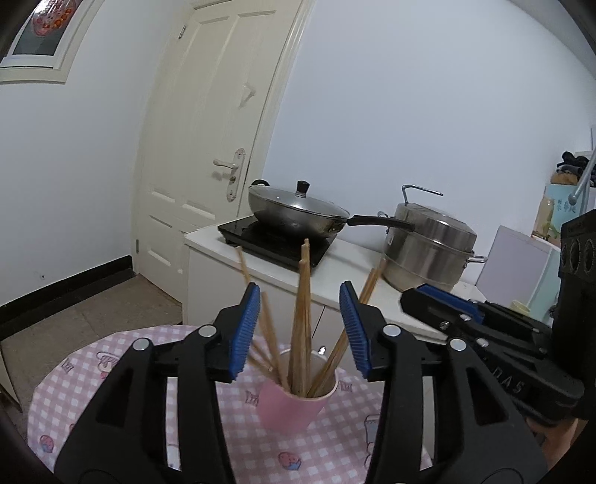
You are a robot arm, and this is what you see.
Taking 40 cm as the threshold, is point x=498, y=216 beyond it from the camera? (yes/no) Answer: Yes.
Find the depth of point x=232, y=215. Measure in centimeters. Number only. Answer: 106.5
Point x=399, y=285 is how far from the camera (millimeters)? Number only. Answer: 581
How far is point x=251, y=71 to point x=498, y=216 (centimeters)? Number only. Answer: 130.8
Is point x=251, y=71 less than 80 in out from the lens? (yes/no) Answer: Yes.
